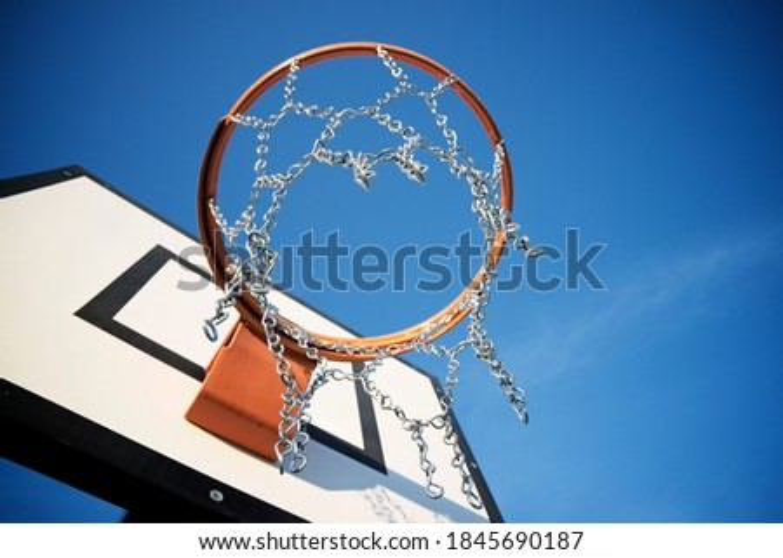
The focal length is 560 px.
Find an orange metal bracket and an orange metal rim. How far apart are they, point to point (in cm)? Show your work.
Orange metal bracket: pixel (246, 391), depth ≈ 83.3 cm
Orange metal rim: pixel (218, 244), depth ≈ 81.5 cm
Gap across the image ≈ 22.3 cm
Depth gap = 83.3 - 81.5 = 1.8 cm
Straight-line distance = sqrt(gap across the image^2 + depth gap^2) = sqrt(22.3^2 + 1.8^2) = 22.4 cm
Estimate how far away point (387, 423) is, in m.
1.098
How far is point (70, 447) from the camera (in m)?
0.630
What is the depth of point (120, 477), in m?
0.643
